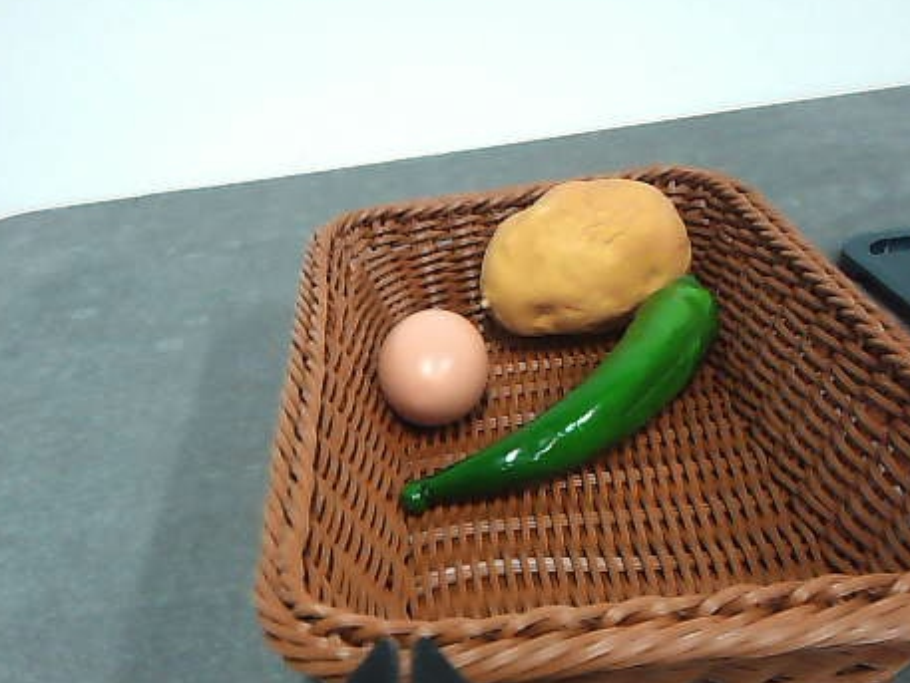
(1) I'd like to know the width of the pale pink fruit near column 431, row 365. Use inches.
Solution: Close to 1.6 in.
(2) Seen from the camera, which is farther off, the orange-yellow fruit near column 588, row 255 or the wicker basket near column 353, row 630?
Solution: The orange-yellow fruit is more distant.
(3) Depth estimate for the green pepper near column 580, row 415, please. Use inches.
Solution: The camera is 12.4 in from the green pepper near column 580, row 415.
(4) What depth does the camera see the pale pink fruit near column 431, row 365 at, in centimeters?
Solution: It's roughly 33.7 cm from the lens.
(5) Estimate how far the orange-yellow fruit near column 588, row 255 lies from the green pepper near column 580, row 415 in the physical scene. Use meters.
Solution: It's about 0.083 m.
